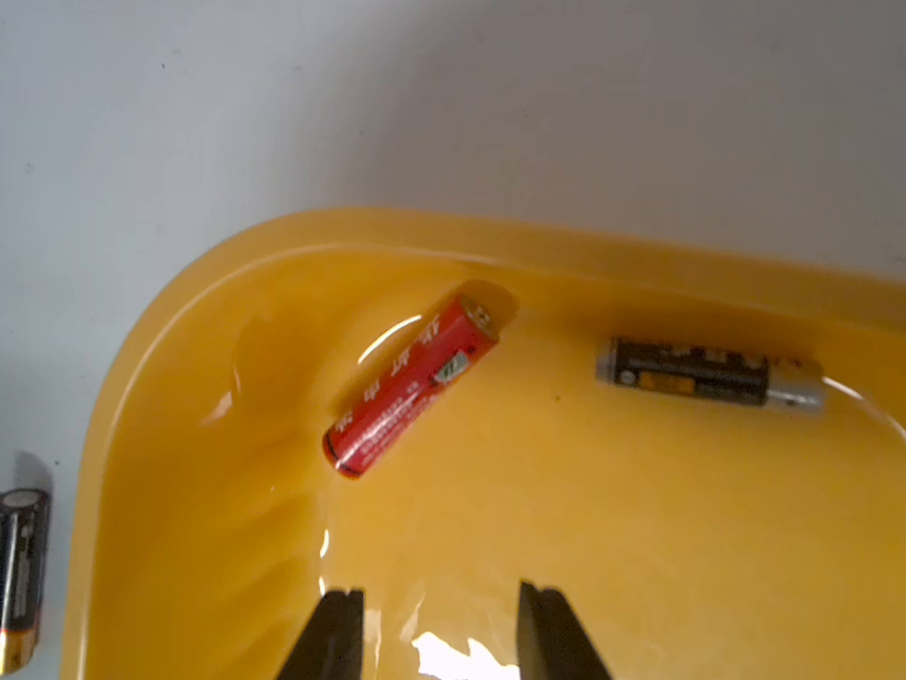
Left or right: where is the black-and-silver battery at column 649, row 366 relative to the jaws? right
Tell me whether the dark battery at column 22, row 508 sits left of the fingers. yep
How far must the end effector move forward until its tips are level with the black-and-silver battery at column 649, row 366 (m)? 0.042 meters
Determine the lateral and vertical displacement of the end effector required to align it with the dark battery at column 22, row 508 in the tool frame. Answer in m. left 0.119 meters and down 0.050 meters
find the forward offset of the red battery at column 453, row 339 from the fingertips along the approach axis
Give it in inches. 2.1 inches
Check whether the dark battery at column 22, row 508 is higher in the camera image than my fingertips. yep
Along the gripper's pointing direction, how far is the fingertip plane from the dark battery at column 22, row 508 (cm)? 6.8 centimeters
